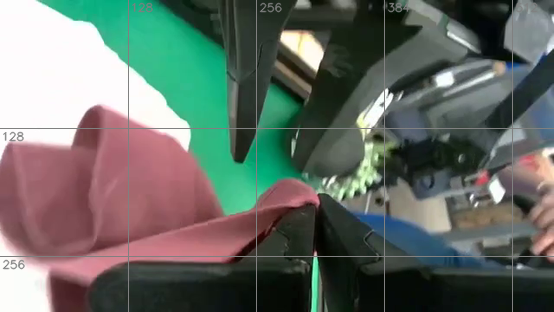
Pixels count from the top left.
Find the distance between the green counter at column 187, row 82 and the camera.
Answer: About 0.296m
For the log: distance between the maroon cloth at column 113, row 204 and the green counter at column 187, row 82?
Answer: About 0.192m
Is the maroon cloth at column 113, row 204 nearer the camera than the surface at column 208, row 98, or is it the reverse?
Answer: The maroon cloth at column 113, row 204
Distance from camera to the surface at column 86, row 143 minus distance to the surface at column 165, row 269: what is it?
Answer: About 0.115m
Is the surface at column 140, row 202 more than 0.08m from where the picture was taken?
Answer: Yep
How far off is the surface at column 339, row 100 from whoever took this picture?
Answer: About 0.127m
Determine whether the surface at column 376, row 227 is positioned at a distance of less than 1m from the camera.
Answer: Yep
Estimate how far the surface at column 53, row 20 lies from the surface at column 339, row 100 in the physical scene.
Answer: About 0.193m
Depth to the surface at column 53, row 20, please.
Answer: About 0.180m
